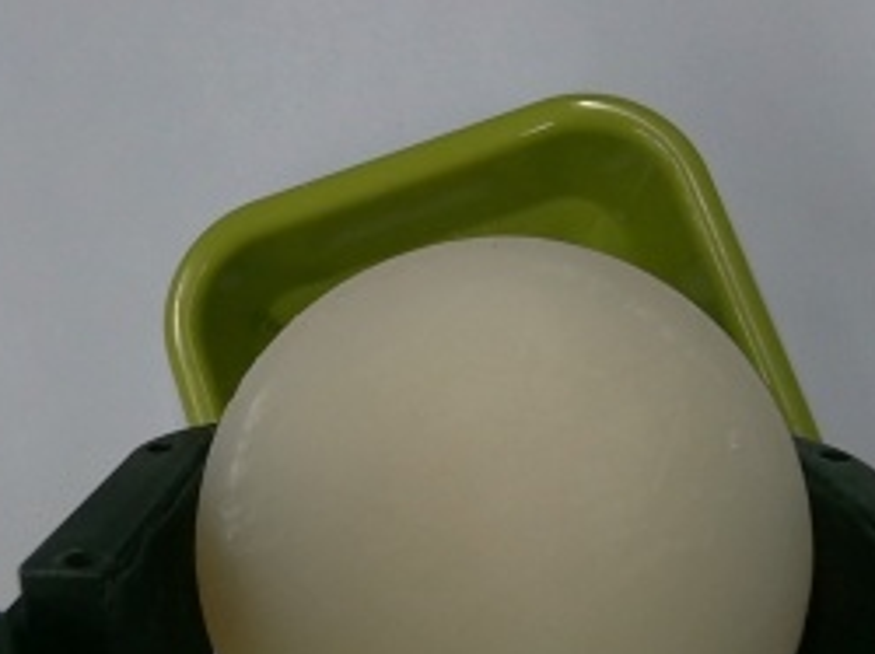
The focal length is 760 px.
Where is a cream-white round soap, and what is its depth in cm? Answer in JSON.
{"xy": [505, 529], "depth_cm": 7.2}
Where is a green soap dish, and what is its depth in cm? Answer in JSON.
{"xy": [575, 169], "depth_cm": 13.3}
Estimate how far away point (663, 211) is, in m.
0.126
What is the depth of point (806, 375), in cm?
15.1
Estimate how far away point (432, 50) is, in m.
0.168
